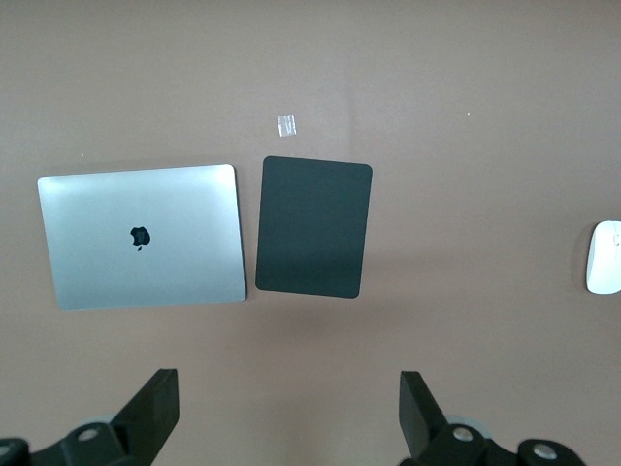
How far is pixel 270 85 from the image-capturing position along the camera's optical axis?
0.55 meters

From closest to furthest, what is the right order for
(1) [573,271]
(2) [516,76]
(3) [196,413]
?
(2) [516,76]
(1) [573,271]
(3) [196,413]

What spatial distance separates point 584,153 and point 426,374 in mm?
413

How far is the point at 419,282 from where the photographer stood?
58.7cm

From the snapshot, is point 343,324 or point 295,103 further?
point 343,324

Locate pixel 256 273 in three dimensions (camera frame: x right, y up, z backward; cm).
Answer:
(-8.9, -5.6, -59.1)

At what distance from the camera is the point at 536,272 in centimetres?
58.0

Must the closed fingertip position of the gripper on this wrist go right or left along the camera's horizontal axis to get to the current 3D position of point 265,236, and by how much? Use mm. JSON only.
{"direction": "left", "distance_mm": 64}

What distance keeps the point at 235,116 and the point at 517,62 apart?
0.41 m

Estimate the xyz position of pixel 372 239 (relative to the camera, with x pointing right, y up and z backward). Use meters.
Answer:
(0.090, -0.003, -0.578)

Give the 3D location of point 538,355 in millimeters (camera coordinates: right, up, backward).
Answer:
(361, -191, -599)

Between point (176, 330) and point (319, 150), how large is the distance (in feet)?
1.21

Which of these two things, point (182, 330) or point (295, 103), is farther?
point (182, 330)

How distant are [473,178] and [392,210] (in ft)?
0.42

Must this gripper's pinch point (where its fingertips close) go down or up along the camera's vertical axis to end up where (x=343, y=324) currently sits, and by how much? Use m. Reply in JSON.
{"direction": "down", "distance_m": 0.077}

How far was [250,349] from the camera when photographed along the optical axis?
611 millimetres

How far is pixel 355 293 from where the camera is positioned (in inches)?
23.29

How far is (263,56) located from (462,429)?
55.2 centimetres

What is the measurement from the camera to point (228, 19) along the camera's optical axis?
0.54 meters

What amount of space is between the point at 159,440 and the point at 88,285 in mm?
549

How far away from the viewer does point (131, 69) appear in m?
0.55

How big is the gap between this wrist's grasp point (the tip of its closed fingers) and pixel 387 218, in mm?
437

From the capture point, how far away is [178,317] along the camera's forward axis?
60.6 centimetres

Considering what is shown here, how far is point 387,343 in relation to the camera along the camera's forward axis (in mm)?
603

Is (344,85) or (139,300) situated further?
(139,300)

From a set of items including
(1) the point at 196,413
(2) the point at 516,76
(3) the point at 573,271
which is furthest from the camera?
(1) the point at 196,413

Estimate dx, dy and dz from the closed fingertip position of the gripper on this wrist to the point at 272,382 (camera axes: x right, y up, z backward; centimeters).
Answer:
(-5.8, -17.6, -45.4)
